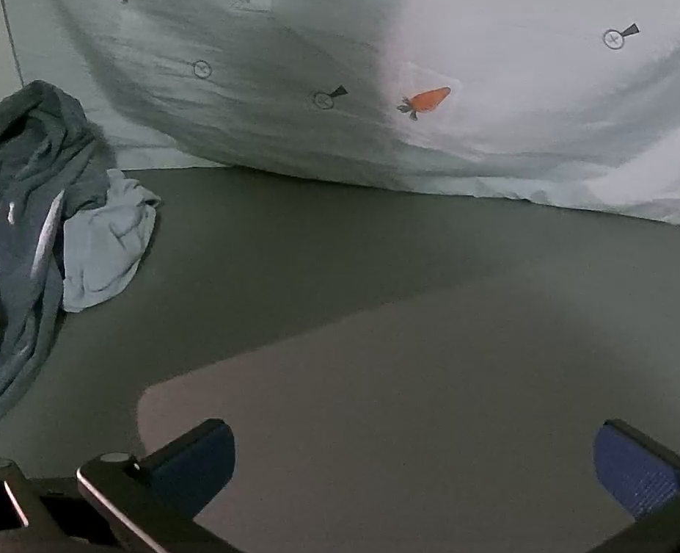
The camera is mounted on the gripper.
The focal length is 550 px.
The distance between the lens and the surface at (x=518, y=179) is 75 centimetres.
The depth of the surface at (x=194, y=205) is 79 centimetres.
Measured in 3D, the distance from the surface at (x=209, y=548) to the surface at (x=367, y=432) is 40 centimetres.
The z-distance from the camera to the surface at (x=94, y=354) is 53 centimetres.
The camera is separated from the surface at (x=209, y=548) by 7 centimetres.
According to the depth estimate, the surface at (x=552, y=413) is 46 centimetres from the camera.
